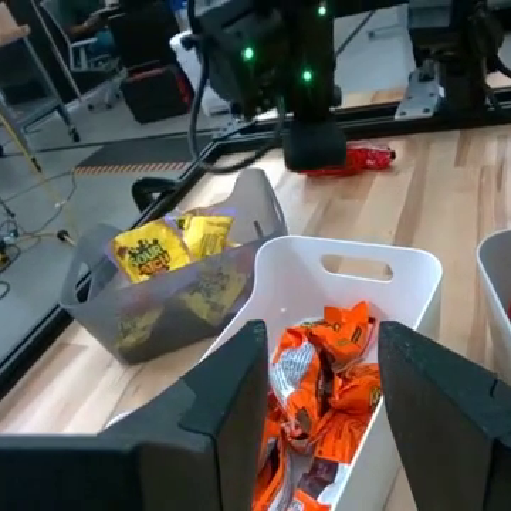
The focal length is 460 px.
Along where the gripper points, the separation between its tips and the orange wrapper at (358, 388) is 5.5in.
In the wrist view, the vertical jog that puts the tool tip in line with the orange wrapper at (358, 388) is 4.5in down.
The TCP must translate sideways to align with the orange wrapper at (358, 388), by 1.4in to the right.
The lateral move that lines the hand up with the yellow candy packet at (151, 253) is 5.1in to the left.
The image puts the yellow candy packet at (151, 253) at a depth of 16.5in.
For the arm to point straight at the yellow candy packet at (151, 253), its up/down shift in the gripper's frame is 3.2in down.
